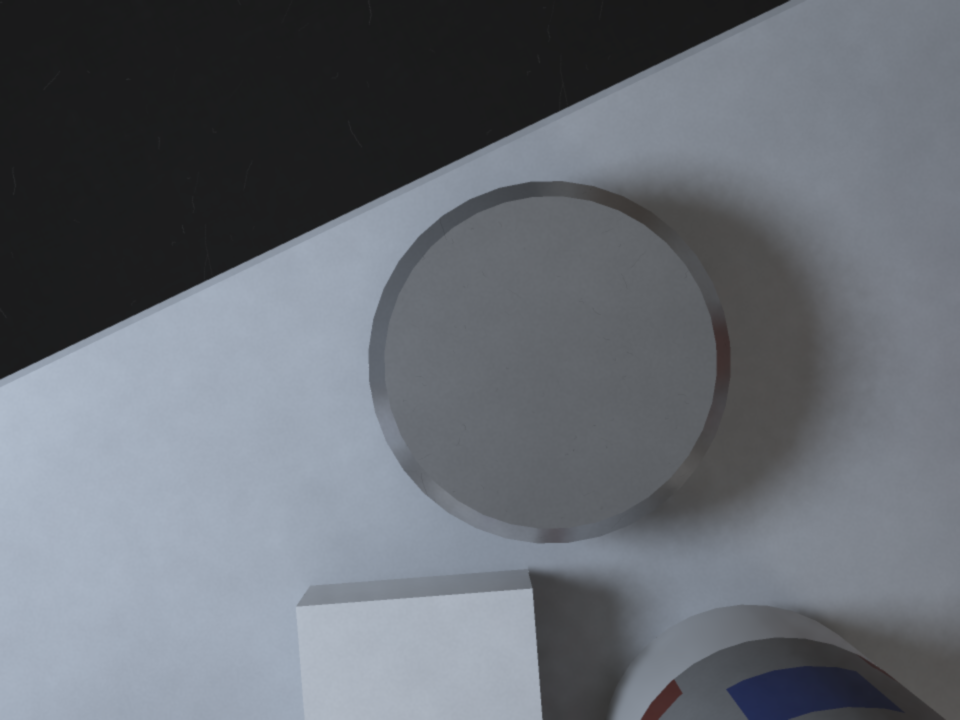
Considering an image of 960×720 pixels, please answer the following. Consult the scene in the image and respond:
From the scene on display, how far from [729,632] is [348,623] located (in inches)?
3.56

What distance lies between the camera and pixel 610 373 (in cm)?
31.8

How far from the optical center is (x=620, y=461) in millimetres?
318

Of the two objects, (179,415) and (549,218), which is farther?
(179,415)

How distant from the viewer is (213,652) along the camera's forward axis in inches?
13.90

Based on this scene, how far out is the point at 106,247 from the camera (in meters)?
1.27

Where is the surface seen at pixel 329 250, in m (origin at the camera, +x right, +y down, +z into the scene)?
(-0.039, -0.028, 0.352)

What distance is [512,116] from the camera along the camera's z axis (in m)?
1.27

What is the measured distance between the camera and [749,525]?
0.35m

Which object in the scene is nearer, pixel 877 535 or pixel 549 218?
pixel 549 218

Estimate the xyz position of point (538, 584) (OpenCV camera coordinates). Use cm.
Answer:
(1.5, 5.8, 35.3)

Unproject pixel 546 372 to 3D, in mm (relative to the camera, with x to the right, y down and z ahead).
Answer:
(15, 3, 318)

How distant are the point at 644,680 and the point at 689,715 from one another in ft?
0.15

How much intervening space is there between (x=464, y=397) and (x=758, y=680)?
0.297ft

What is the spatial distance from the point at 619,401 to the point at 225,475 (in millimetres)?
105

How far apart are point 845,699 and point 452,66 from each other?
3.513ft

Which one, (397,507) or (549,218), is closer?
(549,218)

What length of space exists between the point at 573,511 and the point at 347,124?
1.00 meters

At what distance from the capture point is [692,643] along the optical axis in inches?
12.98

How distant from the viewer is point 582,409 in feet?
1.04

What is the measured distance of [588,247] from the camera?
1.041 ft
